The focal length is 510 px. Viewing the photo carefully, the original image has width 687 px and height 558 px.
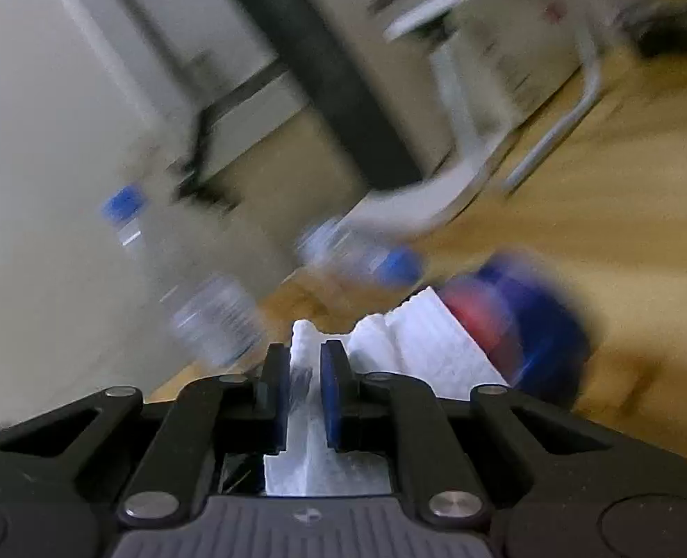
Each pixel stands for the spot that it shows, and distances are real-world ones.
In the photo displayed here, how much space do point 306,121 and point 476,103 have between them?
25.6 centimetres

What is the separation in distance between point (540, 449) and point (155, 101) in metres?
0.71

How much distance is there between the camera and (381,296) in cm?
49.1

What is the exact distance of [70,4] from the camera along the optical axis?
58.0 cm

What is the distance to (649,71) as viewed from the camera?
1.698 ft

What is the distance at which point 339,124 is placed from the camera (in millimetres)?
608

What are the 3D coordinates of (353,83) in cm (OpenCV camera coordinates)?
(1.4, -22.1, 55.6)

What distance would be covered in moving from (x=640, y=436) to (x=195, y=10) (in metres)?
0.74

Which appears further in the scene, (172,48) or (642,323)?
(172,48)

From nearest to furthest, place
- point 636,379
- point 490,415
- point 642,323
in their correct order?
point 490,415 → point 636,379 → point 642,323

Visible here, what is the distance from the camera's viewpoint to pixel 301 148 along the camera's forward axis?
2.451 feet

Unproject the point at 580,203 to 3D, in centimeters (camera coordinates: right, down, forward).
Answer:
(20.3, -6.0, 40.5)

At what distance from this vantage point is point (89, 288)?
654mm

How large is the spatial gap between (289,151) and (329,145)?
65mm

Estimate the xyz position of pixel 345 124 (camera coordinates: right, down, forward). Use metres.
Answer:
(0.004, -0.186, 0.603)

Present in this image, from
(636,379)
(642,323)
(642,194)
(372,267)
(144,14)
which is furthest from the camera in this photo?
(144,14)

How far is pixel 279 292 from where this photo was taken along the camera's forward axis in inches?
26.16

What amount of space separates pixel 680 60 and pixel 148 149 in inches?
28.08

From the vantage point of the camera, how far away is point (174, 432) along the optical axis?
0.07 m

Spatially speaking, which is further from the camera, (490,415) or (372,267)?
(372,267)

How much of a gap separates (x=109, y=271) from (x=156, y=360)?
14.6 cm

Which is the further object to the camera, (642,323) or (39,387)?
(39,387)

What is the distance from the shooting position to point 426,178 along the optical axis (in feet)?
1.96
